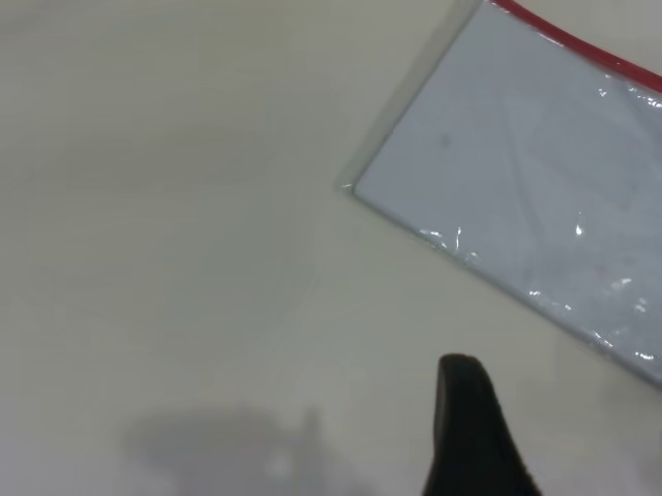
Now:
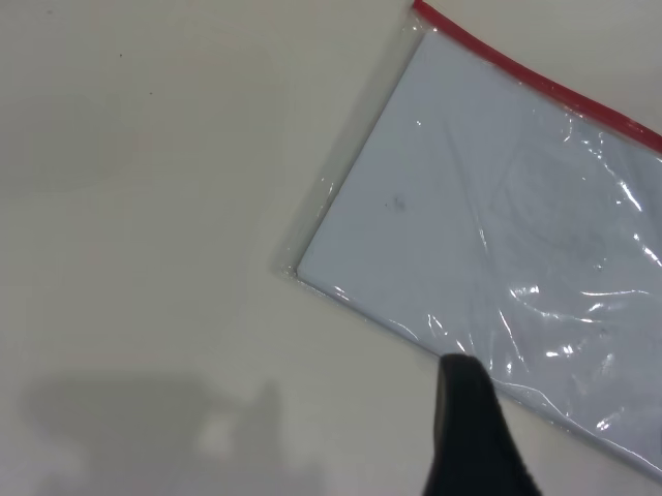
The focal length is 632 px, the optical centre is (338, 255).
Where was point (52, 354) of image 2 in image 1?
[162, 240]
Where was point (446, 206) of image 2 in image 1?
[487, 146]
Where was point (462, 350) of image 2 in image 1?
[494, 266]
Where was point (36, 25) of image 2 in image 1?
out of view
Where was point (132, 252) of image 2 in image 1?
[226, 168]
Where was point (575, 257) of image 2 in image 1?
[604, 195]
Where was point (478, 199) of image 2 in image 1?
[516, 142]
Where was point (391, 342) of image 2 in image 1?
[431, 254]
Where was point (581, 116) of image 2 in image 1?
[617, 75]
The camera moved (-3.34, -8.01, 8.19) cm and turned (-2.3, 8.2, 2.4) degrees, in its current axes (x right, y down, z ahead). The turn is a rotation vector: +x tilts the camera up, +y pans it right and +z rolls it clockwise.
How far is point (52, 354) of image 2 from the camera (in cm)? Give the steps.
Match in image 1: (162, 240)
Lens distortion: small
Corrected for the turn = (162, 240) rotated by (2.3, -8.2, -2.4) degrees = (58, 223)
Parallax in y = 223 - 354 = -131 px
Pixels from centre = 223 - 255 = -32 px
Depth = (focal length × move down - pixels from centre × move ahead) / parallax = (632 × (-8.01) - (-32) × 8.19) / (-131) = (-5062.32 - (-262.08)) / (-131) = -4800.24 / (-131) = 36.6 cm
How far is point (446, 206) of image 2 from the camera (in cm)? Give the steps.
Match in image 1: (487, 146)
Lens distortion: small
Corrected for the turn = (487, 146) rotated by (2.3, -8.2, -2.4) degrees = (390, 118)
Parallax in y = 118 - 206 = -88 px
Pixels from centre = 118 - 255 = -137 px
Depth = (focal length × move down - pixels from centre × move ahead) / parallax = (632 × (-8.01) - (-137) × 8.19) / (-88) = (-5062.32 - (-1122.03)) / (-88) = -3940.29 / (-88) = 44.8 cm
